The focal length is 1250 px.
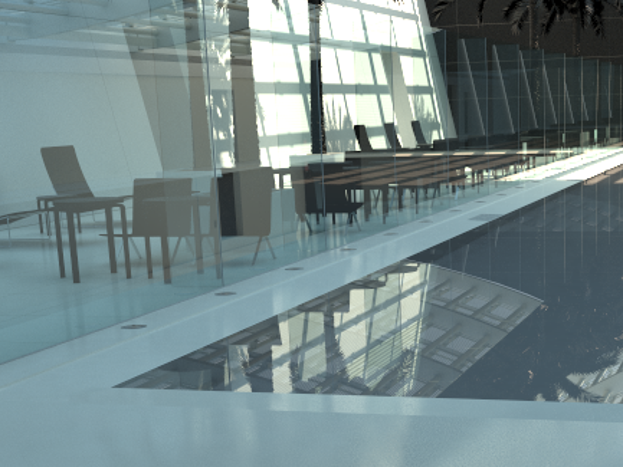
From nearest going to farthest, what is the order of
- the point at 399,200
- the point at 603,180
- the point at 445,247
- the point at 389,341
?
1. the point at 389,341
2. the point at 445,247
3. the point at 399,200
4. the point at 603,180

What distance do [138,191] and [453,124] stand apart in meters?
10.4

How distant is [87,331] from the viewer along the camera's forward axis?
30.9ft

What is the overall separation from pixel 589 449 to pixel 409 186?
12.0 metres

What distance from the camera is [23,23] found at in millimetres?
8841

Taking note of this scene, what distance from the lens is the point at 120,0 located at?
1008cm

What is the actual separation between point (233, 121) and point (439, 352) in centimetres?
440

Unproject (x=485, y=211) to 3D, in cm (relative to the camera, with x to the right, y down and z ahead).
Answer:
(264, -32, 1918)

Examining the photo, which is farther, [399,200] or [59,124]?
[399,200]

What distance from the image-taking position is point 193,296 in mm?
11111

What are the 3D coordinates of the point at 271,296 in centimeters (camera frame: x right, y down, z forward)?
(-35, 56, 1116)

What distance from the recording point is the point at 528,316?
31.5ft

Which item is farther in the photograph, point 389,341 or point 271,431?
point 389,341

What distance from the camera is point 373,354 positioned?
27.5 ft

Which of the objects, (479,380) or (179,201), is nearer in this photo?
(479,380)

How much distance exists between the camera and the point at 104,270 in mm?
9692

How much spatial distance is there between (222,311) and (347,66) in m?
5.47

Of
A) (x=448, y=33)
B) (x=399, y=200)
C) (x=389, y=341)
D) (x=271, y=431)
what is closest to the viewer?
(x=271, y=431)

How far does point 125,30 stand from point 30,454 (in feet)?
15.9

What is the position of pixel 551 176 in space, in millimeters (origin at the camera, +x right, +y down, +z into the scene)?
(5224, -1241, 27480)

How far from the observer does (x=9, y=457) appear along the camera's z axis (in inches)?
236

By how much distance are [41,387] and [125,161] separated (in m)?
2.78

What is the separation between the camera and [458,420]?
627 centimetres
